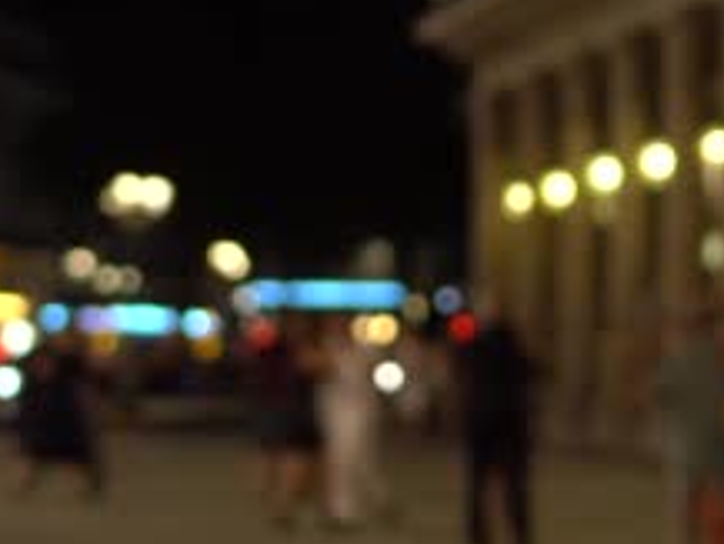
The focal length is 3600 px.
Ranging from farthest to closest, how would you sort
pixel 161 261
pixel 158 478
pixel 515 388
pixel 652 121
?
pixel 161 261, pixel 652 121, pixel 158 478, pixel 515 388

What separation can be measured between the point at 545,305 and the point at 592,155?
4.72 m

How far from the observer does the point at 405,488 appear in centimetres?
3543

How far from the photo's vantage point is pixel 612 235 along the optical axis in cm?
4949

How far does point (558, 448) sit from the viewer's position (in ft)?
156

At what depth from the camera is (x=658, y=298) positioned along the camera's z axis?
43.9m

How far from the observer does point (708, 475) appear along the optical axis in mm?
18070

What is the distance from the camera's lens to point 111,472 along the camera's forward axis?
40.1m

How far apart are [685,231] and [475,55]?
13.3 metres

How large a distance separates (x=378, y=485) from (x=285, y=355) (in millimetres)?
1590

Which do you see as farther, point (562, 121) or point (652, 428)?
point (562, 121)

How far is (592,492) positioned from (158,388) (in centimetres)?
4237

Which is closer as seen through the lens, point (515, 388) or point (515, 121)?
point (515, 388)

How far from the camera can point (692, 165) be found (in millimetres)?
42607

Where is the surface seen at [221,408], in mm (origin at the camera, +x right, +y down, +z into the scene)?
(-2720, 2656, 69830)

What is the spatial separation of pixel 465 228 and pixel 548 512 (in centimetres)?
4061

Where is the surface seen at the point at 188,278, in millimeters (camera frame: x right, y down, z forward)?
(-3676, 141, 76173)

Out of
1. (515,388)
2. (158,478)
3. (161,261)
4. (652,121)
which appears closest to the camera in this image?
(515,388)

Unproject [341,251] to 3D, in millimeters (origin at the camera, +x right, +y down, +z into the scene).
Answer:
(-384, -384, 68999)

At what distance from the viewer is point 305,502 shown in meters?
32.0

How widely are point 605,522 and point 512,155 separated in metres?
26.5

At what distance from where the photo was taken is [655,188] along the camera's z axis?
47.4m
